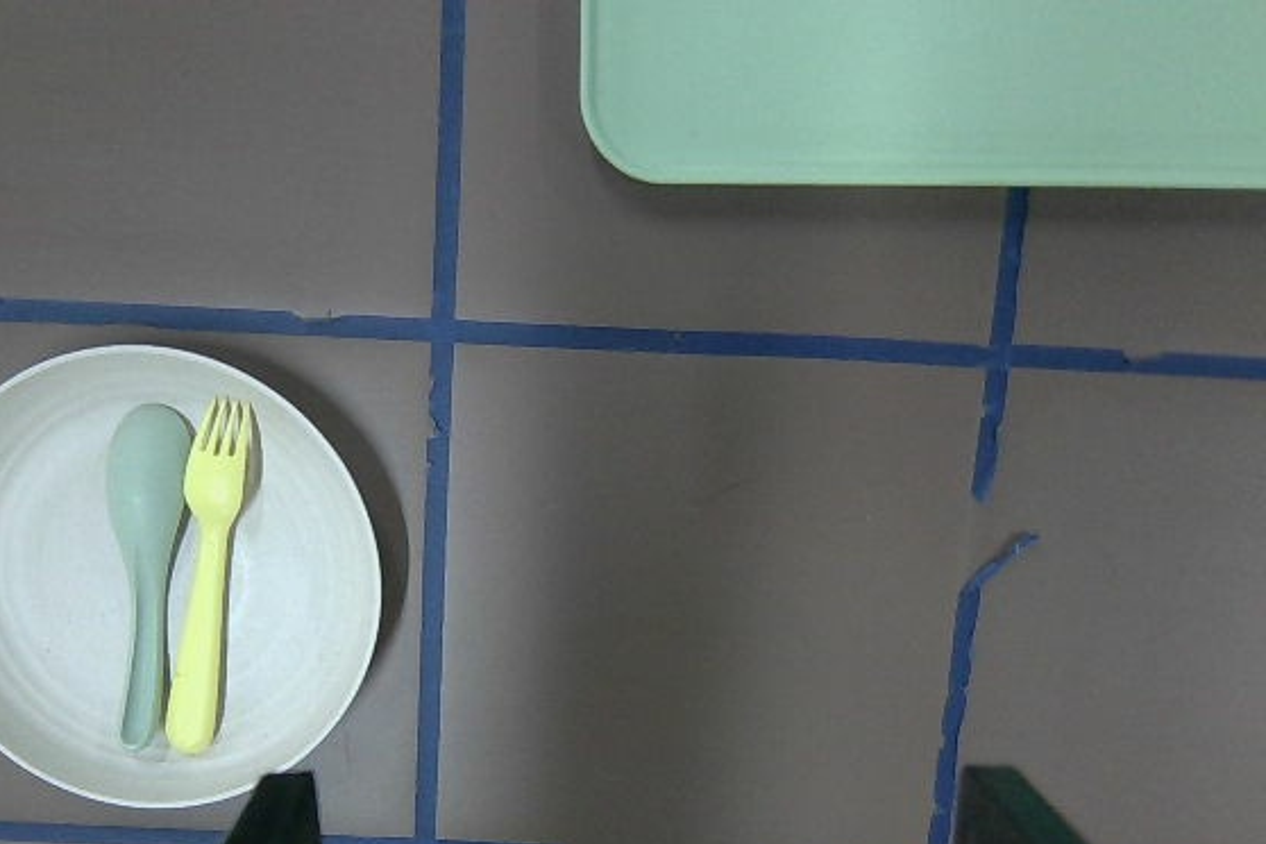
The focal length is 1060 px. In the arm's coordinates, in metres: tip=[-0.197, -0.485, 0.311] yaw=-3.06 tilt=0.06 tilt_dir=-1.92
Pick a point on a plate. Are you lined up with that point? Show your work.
Plate: at (19, 591)
Where the gripper would land: (582, 525)
Gap right in the image ≈ -0.249 m
Gap up in the image ≈ -0.024 m
Image right, in the arm's axes = (cos(yaw), sin(yaw)) = (cos(-3.06), sin(-3.06)) = (-0.997, -0.082)
Image up, in the arm's axes = (-sin(yaw), cos(yaw)) = (0.082, -0.997)
Move = gap right × image right + gap up × image up = -0.249 × (-0.997, -0.082) + (-0.024) × (0.082, -0.997) = (0.246, 0.044) m
Goal = tip + move = (-0.197, -0.485) + (0.246, 0.044) = (0.049, -0.441) m
Length of the move = √(0.246² + 0.044²) = 0.250 m
Lined up (within 0.02 m)? 0.250 ≥ 0.02, so no
